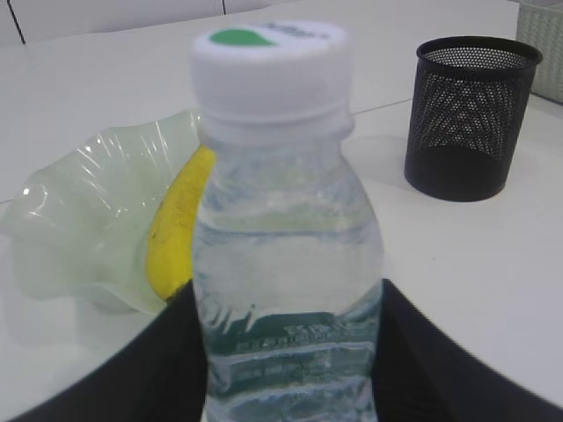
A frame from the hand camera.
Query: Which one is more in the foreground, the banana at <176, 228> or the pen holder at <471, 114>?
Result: the banana
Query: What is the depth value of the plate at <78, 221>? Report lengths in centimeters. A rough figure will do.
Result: roughly 30 centimeters
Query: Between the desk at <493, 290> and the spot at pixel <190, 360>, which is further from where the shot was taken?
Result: the desk at <493, 290>
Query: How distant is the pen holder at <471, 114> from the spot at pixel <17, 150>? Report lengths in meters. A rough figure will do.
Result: roughly 0.43 meters
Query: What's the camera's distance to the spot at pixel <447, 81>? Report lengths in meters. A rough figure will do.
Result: roughly 0.29 meters
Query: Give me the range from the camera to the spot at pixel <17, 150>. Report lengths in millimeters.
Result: roughly 450 millimeters
